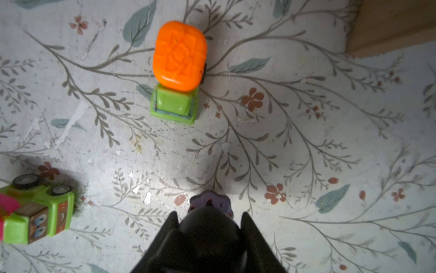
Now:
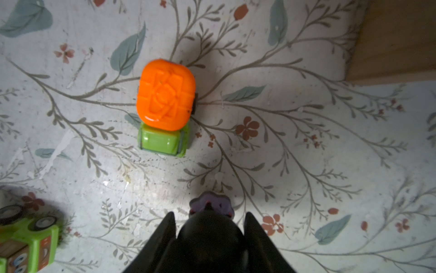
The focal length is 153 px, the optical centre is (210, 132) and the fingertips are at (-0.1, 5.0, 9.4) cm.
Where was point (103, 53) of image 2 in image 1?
[115, 25]
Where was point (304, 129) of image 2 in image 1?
[306, 100]
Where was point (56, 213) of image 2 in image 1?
[70, 183]
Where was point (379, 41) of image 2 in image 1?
[378, 10]
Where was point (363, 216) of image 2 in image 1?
[361, 185]
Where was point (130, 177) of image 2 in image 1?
[141, 147]
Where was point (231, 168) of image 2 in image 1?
[237, 138]
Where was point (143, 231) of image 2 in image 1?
[154, 200]
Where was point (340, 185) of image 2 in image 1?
[340, 156]
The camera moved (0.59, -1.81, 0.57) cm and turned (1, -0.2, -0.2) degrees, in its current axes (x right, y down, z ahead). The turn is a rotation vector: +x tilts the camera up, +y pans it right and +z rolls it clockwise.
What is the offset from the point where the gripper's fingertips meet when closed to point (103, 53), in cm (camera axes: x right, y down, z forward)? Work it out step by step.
Same point in image 1: (115, 25)
Lens distortion: small
Without the rotation = (115, 25) rotated by (-1, 0.2, 0.2) degrees = (117, 29)
Shift in y = 29 - 53 = -24 px
Pixels from centre = 29 - 132 = -103 px
Depth = (focal length × move down - pixels from centre × move ahead) / shift = (153 × (-1.81) - (-103) × 0.57) / (-24) = (-276.93 - (-58.71)) / (-24) = -218.22 / (-24) = 9.1 cm
Right of the camera ≈ -6.3 cm
Down from the camera ≈ -4.4 cm
From the fingertips = (right, down, depth) - fingertips = (-6.3, -4.4, 9.1) - (-0.1, 5.0, 9.4) = (-6.2, -9.4, -0.3) cm
Between the fingers? no
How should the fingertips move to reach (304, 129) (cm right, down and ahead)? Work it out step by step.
Same point in image 1: (306, 100)
Lens distortion: small
Without the rotation = (306, 100) rotated by (-1, 0.2, 0.2) degrees = (307, 103)
Shift in y = 103 - 129 = -26 px
Pixels from centre = 103 - 132 = -29 px
Depth = (focal length × move down - pixels from centre × move ahead) / shift = (153 × (-1.81) - (-29) × 0.57) / (-26) = (-276.93 - (-16.53)) / (-26) = -260.4 / (-26) = 10.0 cm
Right of the camera = (x - centre x) × depth / focal length = (304 - 210) × 10.0 / 153 = 6.1 cm
Down from the camera = (y - centre y) × depth / focal length = (129 - 132) × 10.0 / 153 = -0.2 cm
From the fingertips = (right, down, depth) - fingertips = (6.1, -0.2, 10.0) - (-0.1, 5.0, 9.4) = (6.2, -5.2, 0.6) cm
Between the fingers? no
